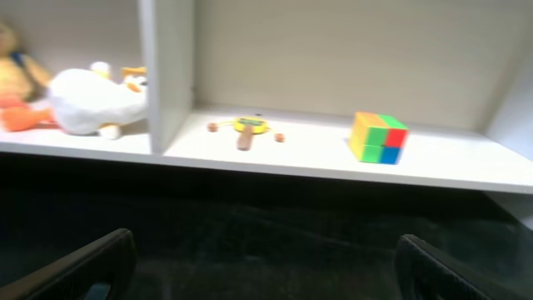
Is the closest approach of the TCP's axis to the rattle within 5 cm? Answer: Nope
From the fingertips, how far forward (along the gripper axis) is the rattle? (Unit: cm) Round it. Answer: 29 cm
